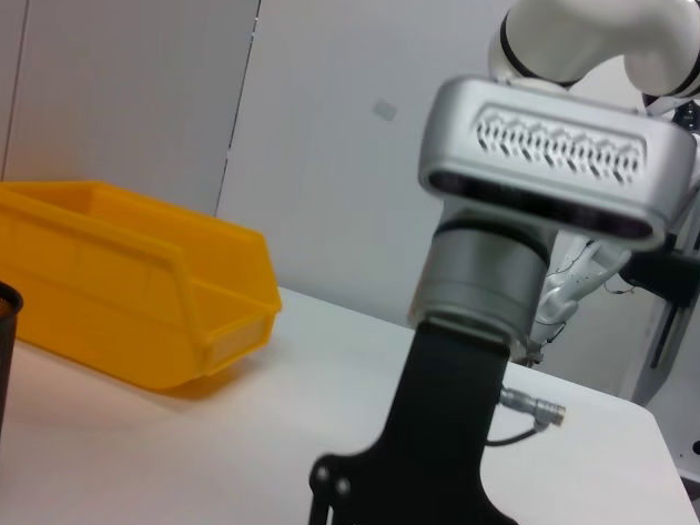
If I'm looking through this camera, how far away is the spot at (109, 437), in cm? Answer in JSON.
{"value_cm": 44.5}
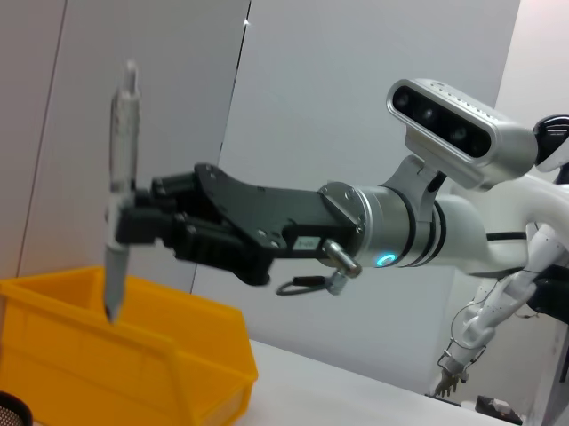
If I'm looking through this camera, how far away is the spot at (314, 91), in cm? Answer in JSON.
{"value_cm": 84.8}
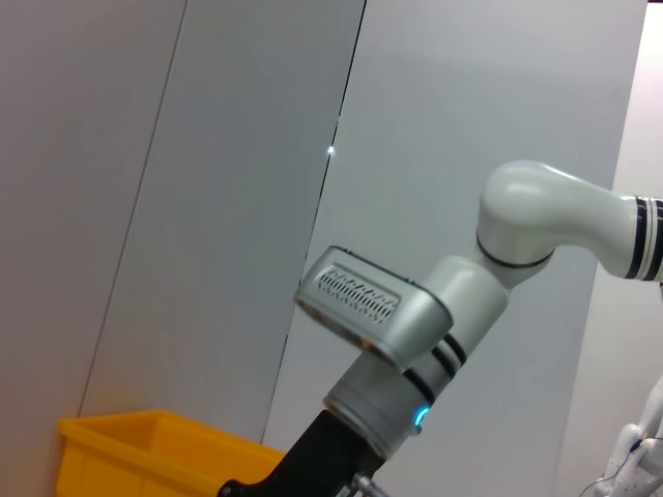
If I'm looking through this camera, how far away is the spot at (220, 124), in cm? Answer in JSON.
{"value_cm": 68.8}
